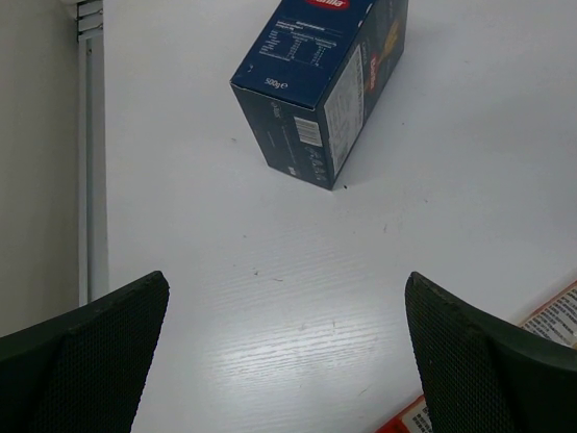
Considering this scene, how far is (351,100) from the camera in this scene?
1.171 feet

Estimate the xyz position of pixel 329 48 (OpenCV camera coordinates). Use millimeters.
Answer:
(31, -127, 314)

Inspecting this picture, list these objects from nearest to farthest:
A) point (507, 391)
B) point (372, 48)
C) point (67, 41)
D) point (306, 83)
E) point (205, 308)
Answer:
point (507, 391) → point (306, 83) → point (372, 48) → point (205, 308) → point (67, 41)

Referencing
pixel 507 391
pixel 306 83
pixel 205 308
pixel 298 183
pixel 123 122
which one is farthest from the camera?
pixel 123 122

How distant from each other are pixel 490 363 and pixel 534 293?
33.8 cm

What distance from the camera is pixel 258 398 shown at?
0.36 metres

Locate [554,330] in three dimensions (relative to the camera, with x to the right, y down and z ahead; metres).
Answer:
(0.217, 0.093, 0.320)

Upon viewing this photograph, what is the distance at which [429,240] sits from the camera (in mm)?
388

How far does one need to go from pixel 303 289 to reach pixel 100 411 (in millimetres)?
296

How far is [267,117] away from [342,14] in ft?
0.32

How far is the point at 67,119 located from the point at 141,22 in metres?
0.16

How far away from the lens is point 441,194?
40.2cm

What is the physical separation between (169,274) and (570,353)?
1.281ft

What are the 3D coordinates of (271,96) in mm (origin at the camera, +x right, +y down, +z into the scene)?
(-13, -89, 308)

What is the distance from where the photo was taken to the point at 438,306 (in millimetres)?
104

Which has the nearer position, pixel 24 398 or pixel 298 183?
pixel 24 398

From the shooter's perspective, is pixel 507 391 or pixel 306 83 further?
pixel 306 83

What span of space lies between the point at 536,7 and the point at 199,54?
1.308ft

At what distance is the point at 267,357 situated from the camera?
1.228 ft

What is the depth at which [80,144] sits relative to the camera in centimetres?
50.9

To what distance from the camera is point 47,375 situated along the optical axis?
0.274 feet

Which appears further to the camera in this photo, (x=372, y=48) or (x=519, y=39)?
(x=519, y=39)

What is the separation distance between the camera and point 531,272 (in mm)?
361
